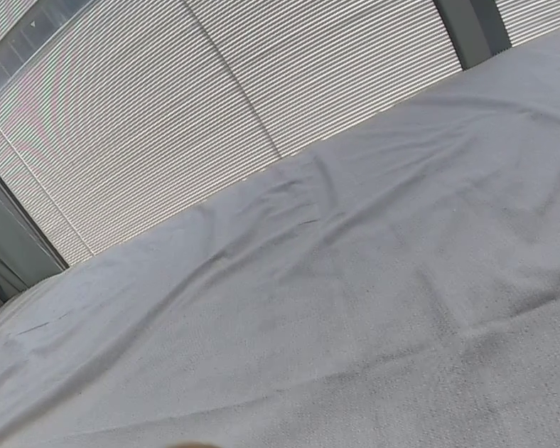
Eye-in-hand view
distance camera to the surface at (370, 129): 76.5 cm
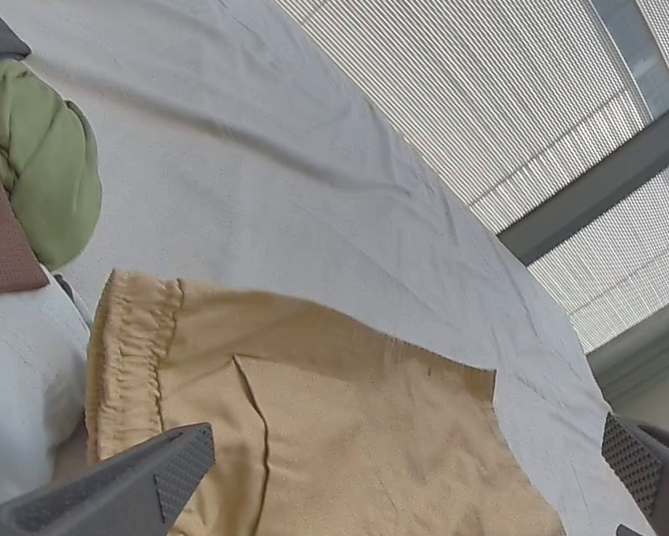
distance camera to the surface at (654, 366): 155.8 cm
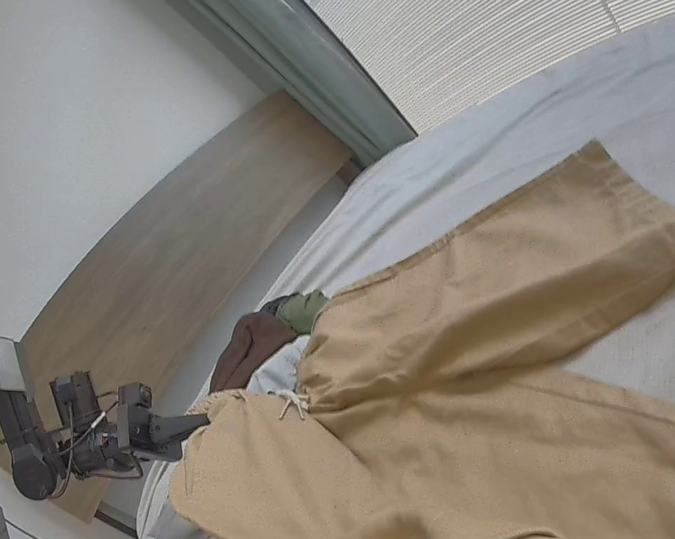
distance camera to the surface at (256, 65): 142.1 cm
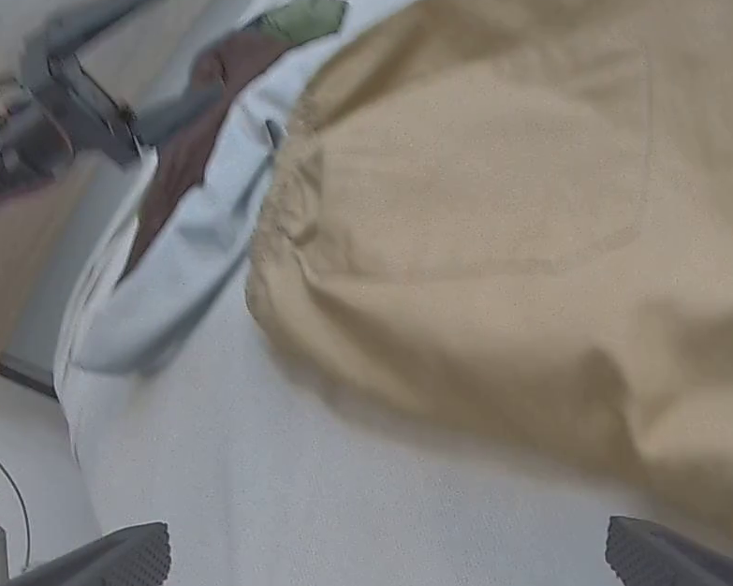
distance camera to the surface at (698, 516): 9.9 cm
